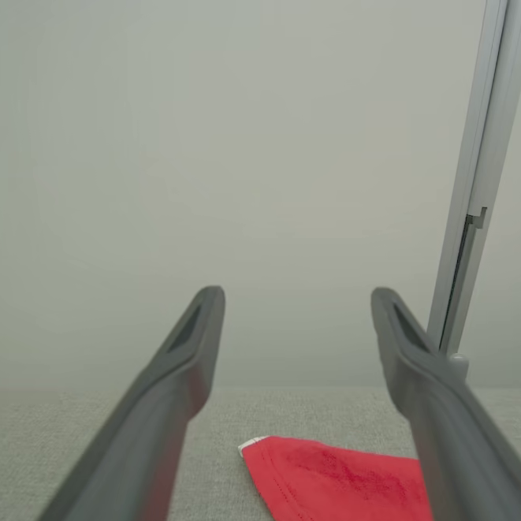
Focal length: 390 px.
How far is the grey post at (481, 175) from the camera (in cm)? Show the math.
Physical size ≈ 7.0 cm
Endpoints: (455, 171), (499, 179)
Apparent size = √((499 − 455)² + (179 − 171)²) = 45 px
Distance from the camera = focal length × physical size / apparent size = 390 × 7.0 / 45 = 60.7 cm
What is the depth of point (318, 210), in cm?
59.0
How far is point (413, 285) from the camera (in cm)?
63.9
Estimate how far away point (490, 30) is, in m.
0.51
